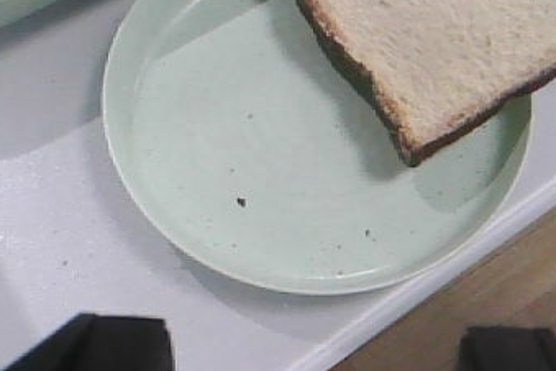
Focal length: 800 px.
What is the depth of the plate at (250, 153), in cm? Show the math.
Actual size ≈ 17.6 cm
Opposite edges: (128, 15), (458, 247)
Apparent size = √((458 − 128)² + (247 − 15)²) = 403 px
Depth = focal length × actual size / apparent size = 800 × 17.6 / 403 = 34.9 cm
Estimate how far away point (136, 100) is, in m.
0.357
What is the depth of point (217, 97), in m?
0.363
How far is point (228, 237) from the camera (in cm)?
33.7
